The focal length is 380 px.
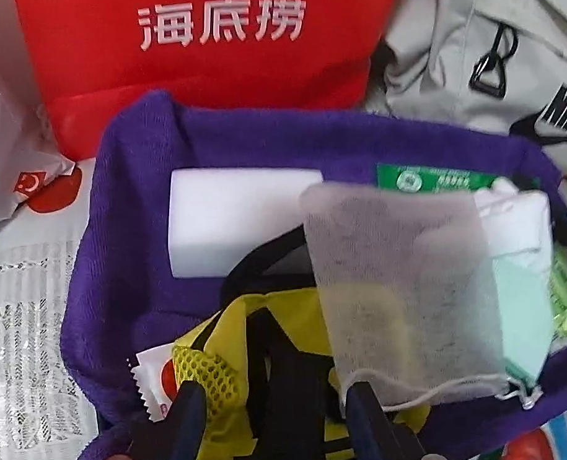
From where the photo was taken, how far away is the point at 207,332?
13.5cm

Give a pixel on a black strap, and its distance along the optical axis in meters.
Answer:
(289, 403), 0.119 meters

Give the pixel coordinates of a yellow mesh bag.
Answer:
(220, 360)

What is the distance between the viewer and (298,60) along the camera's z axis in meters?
0.23

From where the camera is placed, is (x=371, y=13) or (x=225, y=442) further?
(x=371, y=13)

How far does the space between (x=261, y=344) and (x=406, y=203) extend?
0.10 meters

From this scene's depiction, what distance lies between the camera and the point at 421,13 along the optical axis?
0.815 feet

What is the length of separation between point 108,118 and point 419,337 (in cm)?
21.6

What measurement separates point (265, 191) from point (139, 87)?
107 millimetres

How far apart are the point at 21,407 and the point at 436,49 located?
0.35m

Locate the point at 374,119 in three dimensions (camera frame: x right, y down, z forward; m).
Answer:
(0.061, -0.077, 0.248)

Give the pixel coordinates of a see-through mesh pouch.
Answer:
[400,286]

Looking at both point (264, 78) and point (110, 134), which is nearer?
point (110, 134)

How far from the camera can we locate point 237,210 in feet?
0.59

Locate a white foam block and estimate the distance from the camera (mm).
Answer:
[233, 212], 179 mm

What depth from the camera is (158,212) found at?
0.20 meters

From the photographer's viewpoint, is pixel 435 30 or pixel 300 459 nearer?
pixel 300 459

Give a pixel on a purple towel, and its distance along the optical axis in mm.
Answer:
[134,236], 179 mm

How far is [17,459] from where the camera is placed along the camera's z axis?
0.388ft

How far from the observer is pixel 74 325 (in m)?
0.13

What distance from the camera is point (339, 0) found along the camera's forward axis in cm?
20.4

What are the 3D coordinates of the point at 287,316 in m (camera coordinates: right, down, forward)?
(0.001, 0.034, 0.147)
